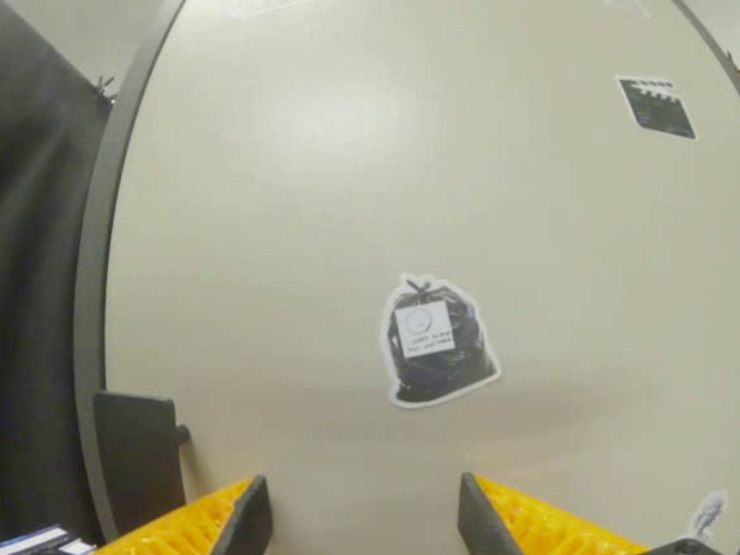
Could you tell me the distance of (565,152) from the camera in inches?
6.65

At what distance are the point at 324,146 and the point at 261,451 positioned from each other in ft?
0.499

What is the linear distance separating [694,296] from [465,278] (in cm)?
10.7

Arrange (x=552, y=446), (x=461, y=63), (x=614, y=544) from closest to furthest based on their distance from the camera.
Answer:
1. (x=614, y=544)
2. (x=552, y=446)
3. (x=461, y=63)

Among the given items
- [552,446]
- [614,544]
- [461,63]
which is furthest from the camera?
[461,63]

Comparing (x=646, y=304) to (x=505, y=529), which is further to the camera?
(x=646, y=304)

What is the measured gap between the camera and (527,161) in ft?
0.556

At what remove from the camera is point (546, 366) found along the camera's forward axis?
0.146 metres

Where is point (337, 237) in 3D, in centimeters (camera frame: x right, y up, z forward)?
(-1.3, 1.9, 17.0)

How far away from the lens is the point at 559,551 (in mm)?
78

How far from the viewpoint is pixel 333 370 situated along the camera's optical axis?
156 mm

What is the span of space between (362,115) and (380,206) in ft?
0.186

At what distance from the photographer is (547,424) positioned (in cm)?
14.0

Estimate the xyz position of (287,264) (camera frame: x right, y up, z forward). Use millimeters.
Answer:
(-33, 6, 170)

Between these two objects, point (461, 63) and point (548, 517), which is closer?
point (548, 517)

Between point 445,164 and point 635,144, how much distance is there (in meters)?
0.098

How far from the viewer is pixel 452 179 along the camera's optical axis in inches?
6.72

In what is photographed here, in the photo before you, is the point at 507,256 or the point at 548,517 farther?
the point at 507,256

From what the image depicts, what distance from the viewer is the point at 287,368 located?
0.519 feet

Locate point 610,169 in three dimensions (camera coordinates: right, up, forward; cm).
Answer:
(10.9, 5.9, 16.5)

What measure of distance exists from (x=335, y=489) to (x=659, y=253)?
177 millimetres

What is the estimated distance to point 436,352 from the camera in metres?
0.153

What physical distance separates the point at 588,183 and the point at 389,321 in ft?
0.365
